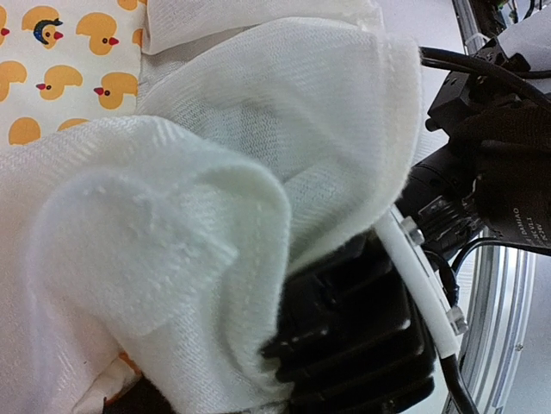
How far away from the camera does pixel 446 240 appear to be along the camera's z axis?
0.124 m

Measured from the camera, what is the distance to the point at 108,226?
0.189 feet

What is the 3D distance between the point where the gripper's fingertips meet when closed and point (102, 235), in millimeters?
68

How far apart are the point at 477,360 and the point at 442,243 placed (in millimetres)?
244

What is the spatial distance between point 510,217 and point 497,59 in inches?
4.24

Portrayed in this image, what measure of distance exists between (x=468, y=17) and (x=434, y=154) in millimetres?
348

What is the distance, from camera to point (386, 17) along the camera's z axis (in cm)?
27.1

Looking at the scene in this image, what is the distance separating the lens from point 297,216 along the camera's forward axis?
0.071 m

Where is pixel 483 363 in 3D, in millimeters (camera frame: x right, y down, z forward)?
(244, 182, 233)

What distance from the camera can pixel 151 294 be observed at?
58mm

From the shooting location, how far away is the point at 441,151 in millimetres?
146

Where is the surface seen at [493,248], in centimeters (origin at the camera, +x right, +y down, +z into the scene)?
(25.1, 5.2, 25.5)

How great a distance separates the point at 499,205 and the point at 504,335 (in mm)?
280

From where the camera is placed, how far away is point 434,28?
0.934ft

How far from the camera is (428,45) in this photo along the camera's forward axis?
27.7 centimetres

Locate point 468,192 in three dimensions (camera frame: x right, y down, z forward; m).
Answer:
(0.099, -0.004, 0.120)

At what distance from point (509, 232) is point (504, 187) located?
21 mm

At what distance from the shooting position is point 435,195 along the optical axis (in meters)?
0.128
